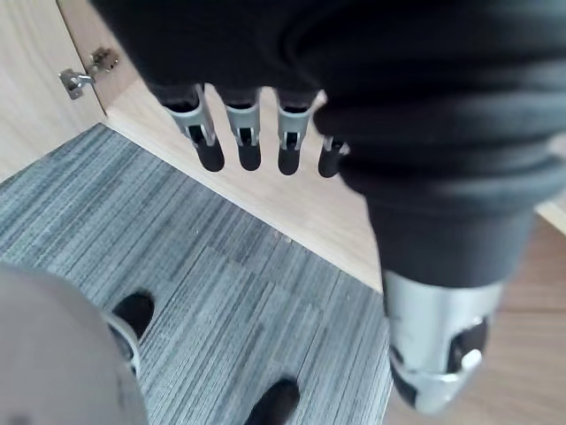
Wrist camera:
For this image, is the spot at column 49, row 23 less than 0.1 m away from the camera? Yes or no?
no
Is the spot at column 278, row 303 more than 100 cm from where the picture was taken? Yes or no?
no
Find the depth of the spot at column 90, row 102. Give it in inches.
approx. 17.7 in
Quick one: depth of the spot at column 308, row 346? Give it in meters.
approx. 0.598 m
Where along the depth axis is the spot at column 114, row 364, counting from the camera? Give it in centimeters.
approx. 16.5 cm
